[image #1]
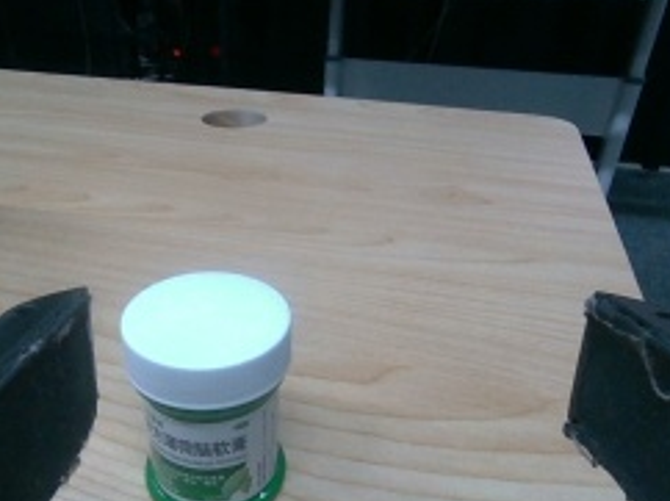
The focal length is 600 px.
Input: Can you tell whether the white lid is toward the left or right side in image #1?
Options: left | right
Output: left
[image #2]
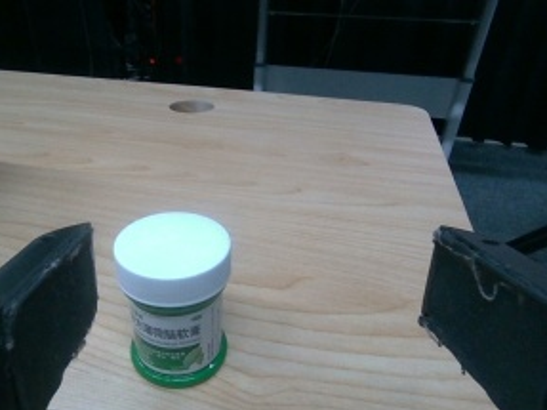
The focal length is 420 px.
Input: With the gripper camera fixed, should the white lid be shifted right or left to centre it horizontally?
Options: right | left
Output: right
